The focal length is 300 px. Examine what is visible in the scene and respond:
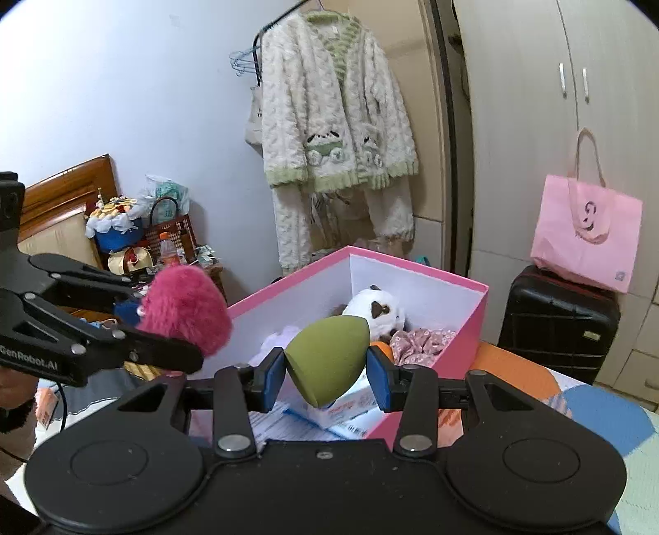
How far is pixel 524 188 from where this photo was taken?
76.4cm

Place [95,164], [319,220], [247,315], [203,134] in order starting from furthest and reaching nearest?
[319,220]
[203,134]
[95,164]
[247,315]

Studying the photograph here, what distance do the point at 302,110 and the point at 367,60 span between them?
345mm

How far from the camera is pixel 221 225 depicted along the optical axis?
1.461 m

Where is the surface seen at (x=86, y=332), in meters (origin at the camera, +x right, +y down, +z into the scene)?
(-0.112, 0.022, 0.111)

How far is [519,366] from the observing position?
32.3 centimetres

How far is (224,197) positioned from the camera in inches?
55.82

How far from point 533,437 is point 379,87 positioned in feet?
3.735

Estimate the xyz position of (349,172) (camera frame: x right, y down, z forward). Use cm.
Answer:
(8.0, -36.8, 94.6)

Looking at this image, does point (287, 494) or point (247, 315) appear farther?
point (247, 315)

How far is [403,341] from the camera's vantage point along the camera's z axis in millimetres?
340

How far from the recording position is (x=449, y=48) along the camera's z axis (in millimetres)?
877

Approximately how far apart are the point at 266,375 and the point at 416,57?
1.242 m

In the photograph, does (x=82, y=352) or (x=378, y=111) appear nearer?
(x=82, y=352)

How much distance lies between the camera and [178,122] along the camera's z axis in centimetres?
113.9

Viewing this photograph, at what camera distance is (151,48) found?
2.969 ft

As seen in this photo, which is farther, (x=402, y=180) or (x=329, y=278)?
(x=402, y=180)

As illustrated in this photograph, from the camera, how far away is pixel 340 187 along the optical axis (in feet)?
3.104

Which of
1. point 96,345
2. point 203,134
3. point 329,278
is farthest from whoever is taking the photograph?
point 203,134

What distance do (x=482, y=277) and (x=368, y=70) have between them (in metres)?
0.851

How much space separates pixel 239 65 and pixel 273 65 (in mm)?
435

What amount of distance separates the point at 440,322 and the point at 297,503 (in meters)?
0.349

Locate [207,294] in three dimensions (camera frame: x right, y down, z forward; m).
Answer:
(-0.063, 0.005, 0.158)
